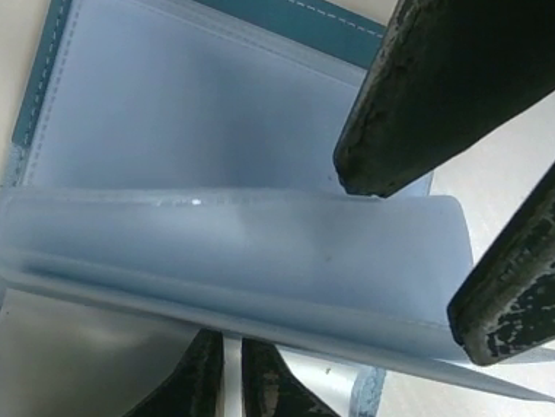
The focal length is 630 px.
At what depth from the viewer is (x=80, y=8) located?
0.145m

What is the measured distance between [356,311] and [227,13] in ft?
0.254

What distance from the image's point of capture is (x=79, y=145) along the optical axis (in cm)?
13.9

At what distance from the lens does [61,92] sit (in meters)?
0.142

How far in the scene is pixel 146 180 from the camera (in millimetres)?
138

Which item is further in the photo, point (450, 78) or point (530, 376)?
point (530, 376)

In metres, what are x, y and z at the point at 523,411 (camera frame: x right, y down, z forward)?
(0.072, 0.060, 0.184)

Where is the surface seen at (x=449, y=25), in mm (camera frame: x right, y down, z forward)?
(26, -28, 101)

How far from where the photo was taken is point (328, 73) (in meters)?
0.165

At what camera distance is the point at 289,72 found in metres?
0.160

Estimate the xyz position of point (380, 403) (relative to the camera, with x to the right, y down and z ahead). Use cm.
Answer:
(2.8, 5.2, 16.7)

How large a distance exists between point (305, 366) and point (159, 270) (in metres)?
0.047

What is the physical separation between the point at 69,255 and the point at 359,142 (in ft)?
0.213

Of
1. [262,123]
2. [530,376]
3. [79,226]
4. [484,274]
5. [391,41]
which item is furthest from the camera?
[530,376]

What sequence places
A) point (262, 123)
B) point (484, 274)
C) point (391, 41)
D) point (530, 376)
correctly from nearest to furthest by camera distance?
point (484, 274), point (391, 41), point (262, 123), point (530, 376)

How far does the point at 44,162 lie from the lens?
5.42 inches

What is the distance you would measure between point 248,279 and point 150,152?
36 millimetres

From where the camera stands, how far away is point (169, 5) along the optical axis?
0.151 m

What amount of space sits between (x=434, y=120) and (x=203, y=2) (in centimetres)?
7.0

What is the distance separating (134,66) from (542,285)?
0.103 metres

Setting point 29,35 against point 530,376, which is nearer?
point 29,35

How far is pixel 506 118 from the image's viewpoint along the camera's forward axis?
0.119m
